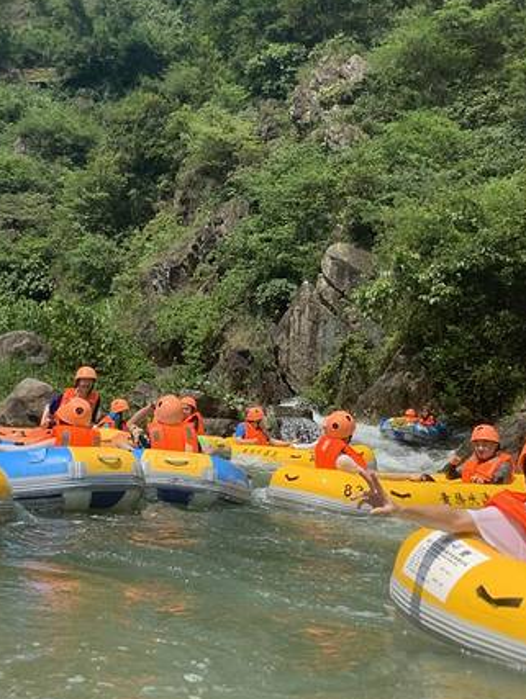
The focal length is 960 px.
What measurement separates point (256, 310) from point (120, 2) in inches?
1071

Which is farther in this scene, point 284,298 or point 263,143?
point 263,143

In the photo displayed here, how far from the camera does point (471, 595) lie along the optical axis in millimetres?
4917

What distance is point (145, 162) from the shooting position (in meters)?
30.6

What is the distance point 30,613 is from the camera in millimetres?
5199

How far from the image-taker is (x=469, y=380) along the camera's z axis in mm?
15329

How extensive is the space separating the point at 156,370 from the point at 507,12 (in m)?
12.0

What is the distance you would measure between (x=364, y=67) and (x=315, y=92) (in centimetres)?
157

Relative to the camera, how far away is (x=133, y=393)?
60.5ft

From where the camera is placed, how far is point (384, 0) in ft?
98.1

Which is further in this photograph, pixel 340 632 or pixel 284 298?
pixel 284 298

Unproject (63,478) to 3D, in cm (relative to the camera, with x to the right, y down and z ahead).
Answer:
(-177, 113, 853)

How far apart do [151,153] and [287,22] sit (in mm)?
6577

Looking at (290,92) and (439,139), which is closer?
(439,139)

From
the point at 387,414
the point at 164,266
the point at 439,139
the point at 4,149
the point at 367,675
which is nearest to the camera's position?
the point at 367,675

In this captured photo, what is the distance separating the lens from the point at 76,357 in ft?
59.4

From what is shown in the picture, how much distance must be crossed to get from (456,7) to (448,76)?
1.64 metres

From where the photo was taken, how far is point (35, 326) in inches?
791

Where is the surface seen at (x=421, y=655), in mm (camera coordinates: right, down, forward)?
(794, 1530, 4951)

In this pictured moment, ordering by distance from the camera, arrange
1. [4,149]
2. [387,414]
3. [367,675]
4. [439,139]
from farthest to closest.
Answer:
1. [4,149]
2. [439,139]
3. [387,414]
4. [367,675]

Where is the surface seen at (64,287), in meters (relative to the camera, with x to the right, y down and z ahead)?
(-6.01, -1.90, 28.98)

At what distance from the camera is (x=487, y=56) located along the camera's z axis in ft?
76.3

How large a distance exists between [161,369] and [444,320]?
8.12 meters
